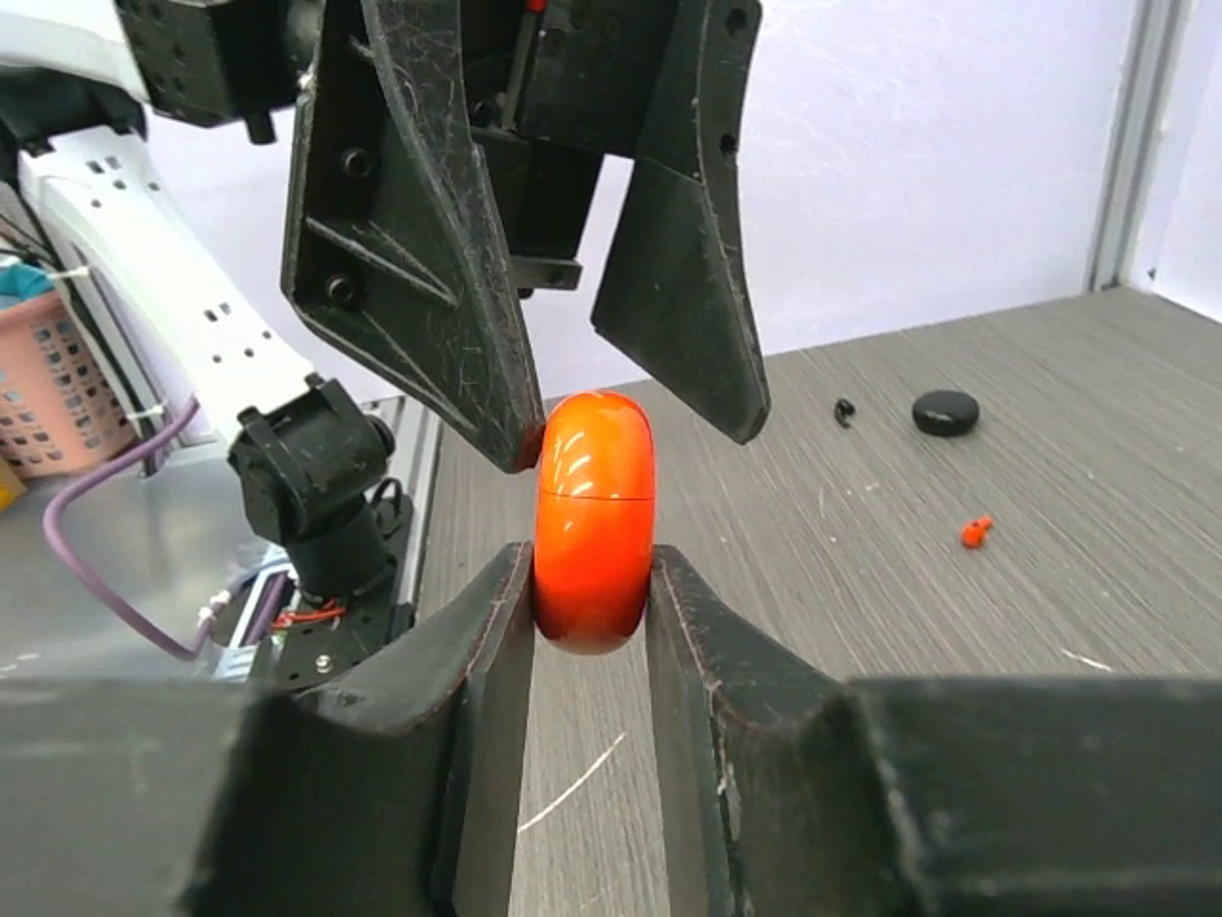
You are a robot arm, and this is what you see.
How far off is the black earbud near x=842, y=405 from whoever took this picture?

around 62.7cm

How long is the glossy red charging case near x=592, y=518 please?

around 4.5cm

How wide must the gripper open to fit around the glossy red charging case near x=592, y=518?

around 2.0cm

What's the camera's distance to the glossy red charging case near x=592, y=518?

around 12.1cm

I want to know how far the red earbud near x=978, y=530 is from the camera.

around 46.9cm

